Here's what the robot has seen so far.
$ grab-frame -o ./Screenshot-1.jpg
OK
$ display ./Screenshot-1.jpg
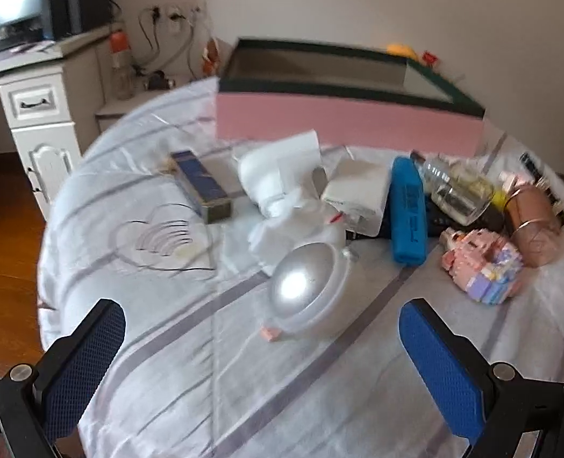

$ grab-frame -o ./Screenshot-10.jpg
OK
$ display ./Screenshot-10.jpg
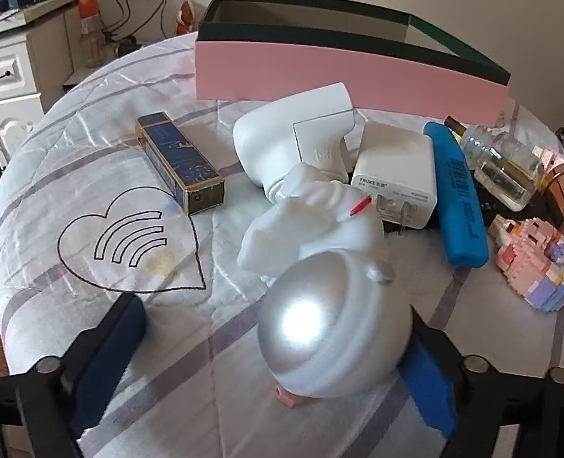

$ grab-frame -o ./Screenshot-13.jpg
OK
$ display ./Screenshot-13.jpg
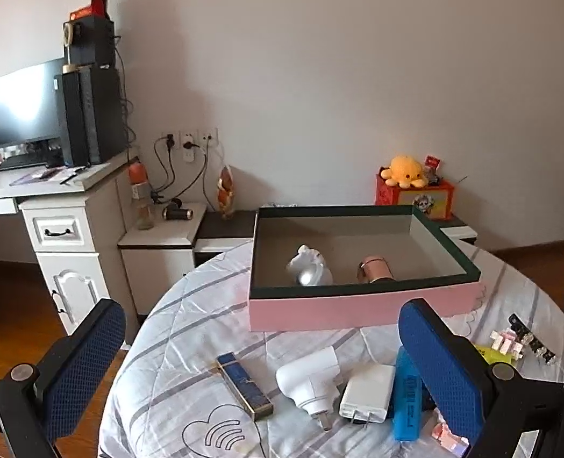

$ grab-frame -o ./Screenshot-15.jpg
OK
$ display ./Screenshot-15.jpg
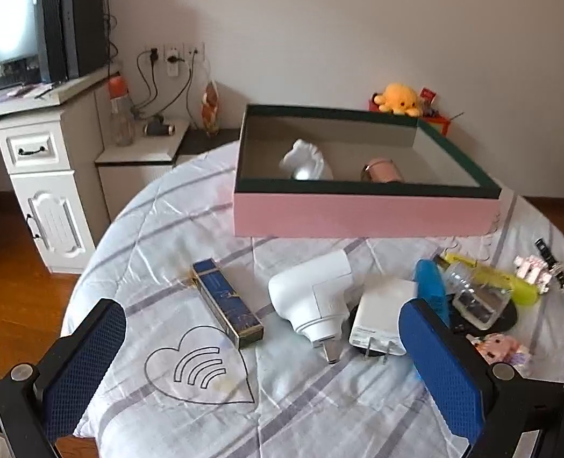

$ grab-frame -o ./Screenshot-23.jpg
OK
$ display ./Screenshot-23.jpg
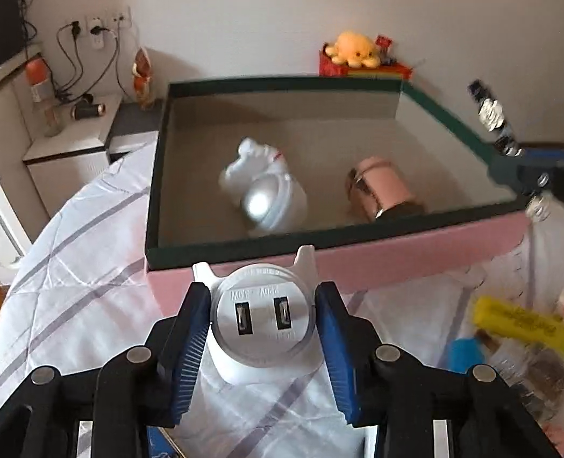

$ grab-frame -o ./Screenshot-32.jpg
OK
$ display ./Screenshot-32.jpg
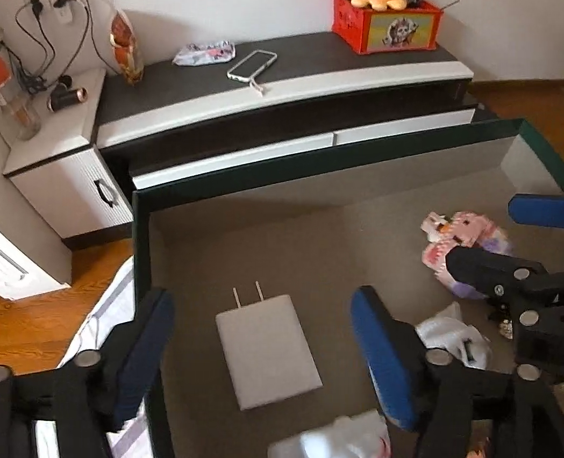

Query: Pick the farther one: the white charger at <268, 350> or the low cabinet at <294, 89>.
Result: the low cabinet
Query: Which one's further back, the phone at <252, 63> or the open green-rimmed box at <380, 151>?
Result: the phone
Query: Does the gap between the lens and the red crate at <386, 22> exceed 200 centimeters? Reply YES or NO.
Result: NO
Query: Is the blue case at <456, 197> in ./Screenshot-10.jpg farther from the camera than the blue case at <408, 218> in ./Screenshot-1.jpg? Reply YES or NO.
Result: NO
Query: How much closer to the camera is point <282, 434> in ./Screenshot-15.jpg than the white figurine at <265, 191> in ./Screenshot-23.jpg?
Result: 4.3 centimeters
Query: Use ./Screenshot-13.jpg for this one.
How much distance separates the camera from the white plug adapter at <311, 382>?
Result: approx. 24.8 centimeters
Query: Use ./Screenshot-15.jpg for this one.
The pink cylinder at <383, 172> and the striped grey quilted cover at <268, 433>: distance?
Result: approx. 26.7 centimeters
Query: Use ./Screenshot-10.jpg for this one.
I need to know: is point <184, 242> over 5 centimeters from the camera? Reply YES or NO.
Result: YES
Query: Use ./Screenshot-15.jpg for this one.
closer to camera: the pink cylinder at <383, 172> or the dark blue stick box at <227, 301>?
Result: the dark blue stick box
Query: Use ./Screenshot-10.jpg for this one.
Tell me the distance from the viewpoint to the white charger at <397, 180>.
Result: approx. 13.3 centimeters
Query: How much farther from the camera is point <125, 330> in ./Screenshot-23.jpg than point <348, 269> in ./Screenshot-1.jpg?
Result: 3.5 centimeters
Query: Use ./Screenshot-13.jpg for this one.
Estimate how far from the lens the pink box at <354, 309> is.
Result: approx. 35.2 centimeters
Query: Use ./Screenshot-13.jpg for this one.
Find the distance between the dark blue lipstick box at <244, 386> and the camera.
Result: approx. 27.3 centimeters
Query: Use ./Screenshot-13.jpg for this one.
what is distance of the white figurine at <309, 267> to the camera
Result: approx. 39.8 centimeters
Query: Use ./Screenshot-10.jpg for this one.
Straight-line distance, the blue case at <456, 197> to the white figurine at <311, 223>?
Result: approx. 8.5 centimeters
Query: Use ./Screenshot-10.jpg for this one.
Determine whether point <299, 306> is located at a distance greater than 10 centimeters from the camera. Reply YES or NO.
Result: NO
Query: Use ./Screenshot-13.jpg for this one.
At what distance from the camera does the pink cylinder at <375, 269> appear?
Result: approx. 39.5 centimeters
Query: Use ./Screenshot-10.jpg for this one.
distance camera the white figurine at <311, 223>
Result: approx. 10.6 centimeters
